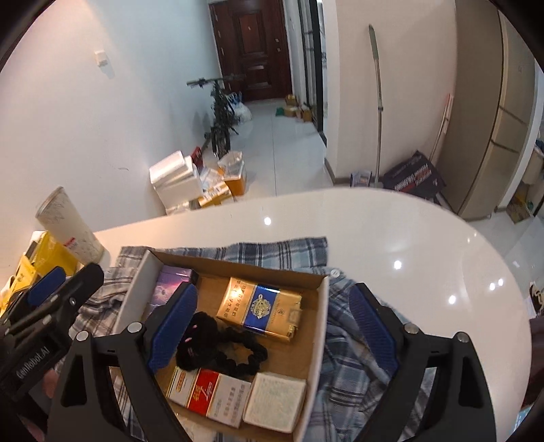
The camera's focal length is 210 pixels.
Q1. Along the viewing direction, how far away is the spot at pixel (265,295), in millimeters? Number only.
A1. 218

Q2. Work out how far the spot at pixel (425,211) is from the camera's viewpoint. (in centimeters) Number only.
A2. 31.9

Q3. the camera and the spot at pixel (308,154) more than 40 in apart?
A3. yes

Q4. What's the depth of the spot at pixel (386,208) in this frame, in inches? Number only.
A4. 13.2

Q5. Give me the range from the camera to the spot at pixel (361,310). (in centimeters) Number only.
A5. 8.5

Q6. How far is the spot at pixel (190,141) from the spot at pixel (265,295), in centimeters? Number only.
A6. 204.4

